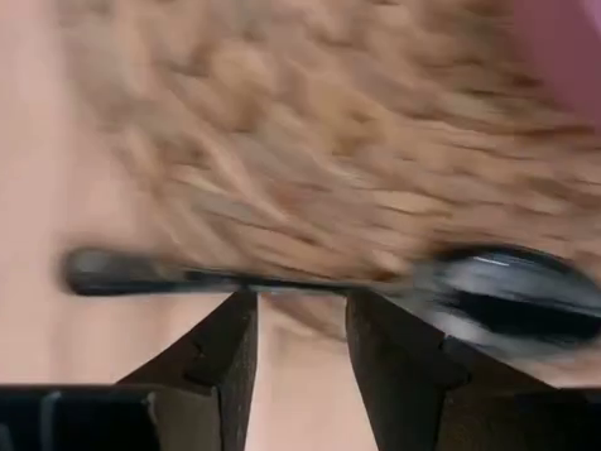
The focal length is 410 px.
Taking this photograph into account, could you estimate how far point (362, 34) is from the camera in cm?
15.8

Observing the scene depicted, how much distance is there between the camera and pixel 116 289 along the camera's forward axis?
0.538ft

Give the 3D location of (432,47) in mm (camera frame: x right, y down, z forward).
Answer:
(50, -68, 161)

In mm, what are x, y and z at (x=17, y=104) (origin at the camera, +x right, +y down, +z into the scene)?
(-114, -49, 154)

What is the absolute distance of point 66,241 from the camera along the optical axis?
16.1 cm

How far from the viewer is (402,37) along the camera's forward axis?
0.523 ft

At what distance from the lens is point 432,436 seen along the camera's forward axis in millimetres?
67

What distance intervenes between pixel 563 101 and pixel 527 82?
0.052 ft

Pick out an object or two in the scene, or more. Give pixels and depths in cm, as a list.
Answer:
- slim metal spoon (518, 300): 17.4 cm

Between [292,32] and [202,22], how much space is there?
0.03 metres

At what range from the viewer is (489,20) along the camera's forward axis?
162 millimetres

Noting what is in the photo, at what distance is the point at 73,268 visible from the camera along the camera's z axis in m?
0.16

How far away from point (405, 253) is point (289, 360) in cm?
6.7

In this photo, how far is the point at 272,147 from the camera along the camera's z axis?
159mm

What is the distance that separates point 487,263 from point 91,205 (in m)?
0.16
